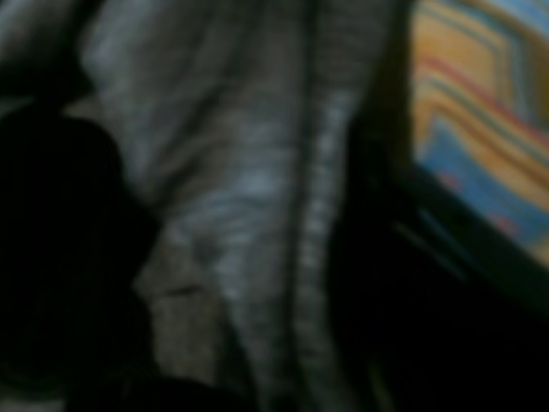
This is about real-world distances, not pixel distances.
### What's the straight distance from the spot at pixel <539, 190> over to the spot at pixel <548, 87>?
2.1 cm.

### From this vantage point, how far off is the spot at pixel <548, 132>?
11.4 cm.

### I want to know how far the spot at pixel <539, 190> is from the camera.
11.5 cm.

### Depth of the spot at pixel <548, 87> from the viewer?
11.5 cm.

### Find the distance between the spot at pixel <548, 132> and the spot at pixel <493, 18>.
2.6 cm.

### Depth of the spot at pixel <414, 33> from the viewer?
10.4 cm.

